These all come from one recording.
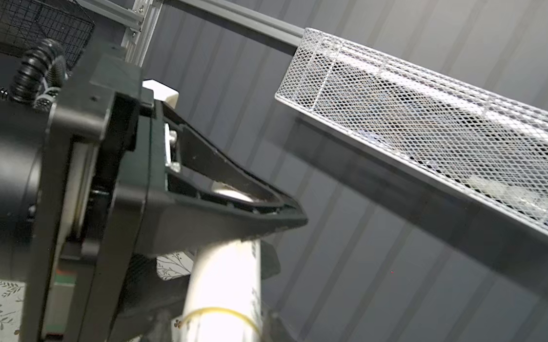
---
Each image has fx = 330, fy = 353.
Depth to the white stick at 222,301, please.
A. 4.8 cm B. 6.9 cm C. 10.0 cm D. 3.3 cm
C. 10.0 cm
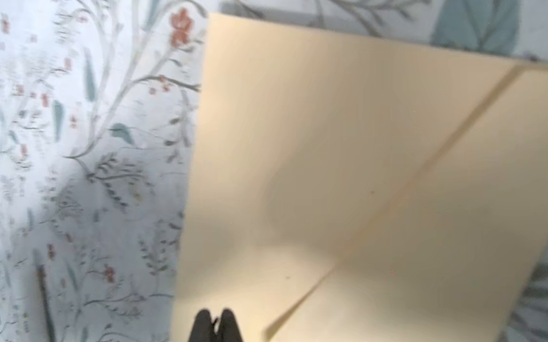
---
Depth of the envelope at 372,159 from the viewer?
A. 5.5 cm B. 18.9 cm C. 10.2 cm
C. 10.2 cm
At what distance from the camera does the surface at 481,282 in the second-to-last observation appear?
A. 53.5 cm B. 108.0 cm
A. 53.5 cm
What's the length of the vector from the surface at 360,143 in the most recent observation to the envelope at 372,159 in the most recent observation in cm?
0.5 cm.
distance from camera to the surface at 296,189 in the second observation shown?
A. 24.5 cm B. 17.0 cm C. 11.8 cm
C. 11.8 cm
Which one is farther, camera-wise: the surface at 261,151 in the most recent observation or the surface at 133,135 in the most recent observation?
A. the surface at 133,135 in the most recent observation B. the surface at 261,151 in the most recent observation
A. the surface at 133,135 in the most recent observation
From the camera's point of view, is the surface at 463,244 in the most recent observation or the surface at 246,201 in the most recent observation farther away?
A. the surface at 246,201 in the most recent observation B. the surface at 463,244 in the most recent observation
A. the surface at 246,201 in the most recent observation
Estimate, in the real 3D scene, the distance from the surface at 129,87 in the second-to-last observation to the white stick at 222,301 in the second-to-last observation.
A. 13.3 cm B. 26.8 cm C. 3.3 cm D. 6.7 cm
D. 6.7 cm
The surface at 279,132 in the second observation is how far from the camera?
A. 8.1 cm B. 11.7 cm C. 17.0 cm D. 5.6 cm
B. 11.7 cm
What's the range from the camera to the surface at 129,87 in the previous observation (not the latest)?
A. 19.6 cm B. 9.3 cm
B. 9.3 cm
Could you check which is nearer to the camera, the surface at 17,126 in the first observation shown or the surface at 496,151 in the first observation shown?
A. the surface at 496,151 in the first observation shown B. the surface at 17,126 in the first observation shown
B. the surface at 17,126 in the first observation shown
